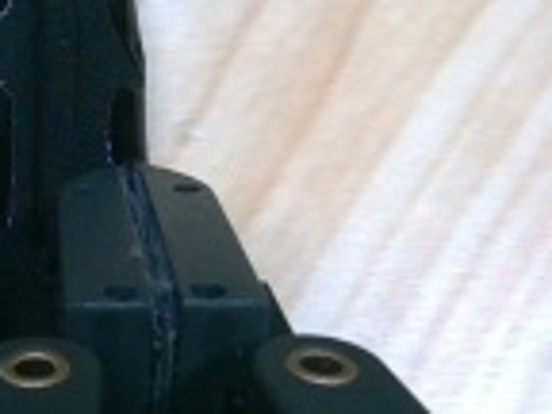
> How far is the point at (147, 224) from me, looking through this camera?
91 mm
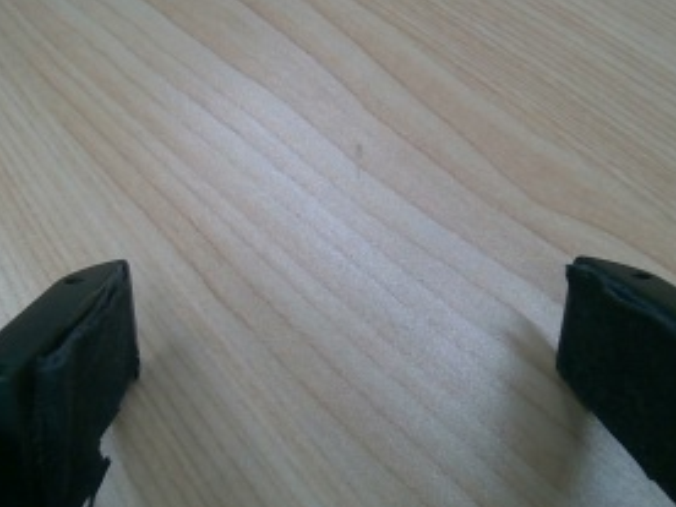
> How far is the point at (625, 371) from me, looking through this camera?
79 mm
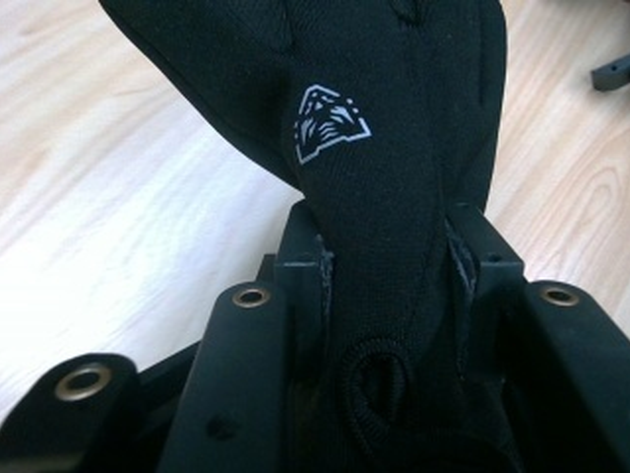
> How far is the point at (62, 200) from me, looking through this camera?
211 mm
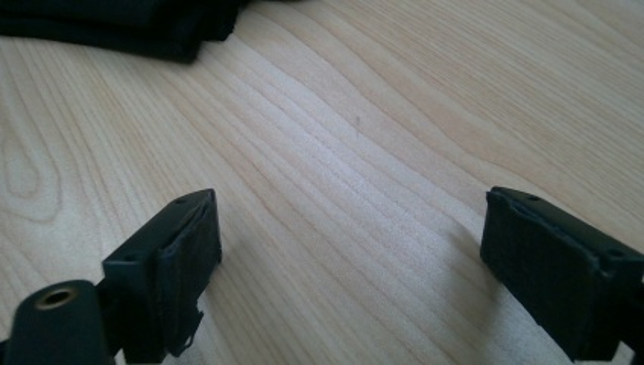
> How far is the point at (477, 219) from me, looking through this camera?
109 mm
